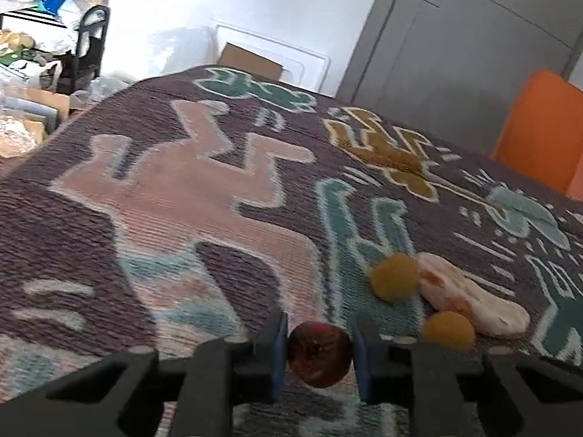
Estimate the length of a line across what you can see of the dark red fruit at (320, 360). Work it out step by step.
True size ≈ 2.0 cm
Edges: (320, 322), (320, 388)
Size in pixels = 388 - 322 = 66 px
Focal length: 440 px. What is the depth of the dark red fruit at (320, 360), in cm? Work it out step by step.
Distance = focal length · true size / size in pixels = 440 · 2.0 / 66 = 13.3 cm
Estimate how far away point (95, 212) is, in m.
0.208
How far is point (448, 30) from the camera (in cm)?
155.3
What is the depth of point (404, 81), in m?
1.669
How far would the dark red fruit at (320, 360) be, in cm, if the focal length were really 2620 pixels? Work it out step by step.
Distance = focal length · true size / size in pixels = 2620 · 2.0 / 66 = 79.4 cm
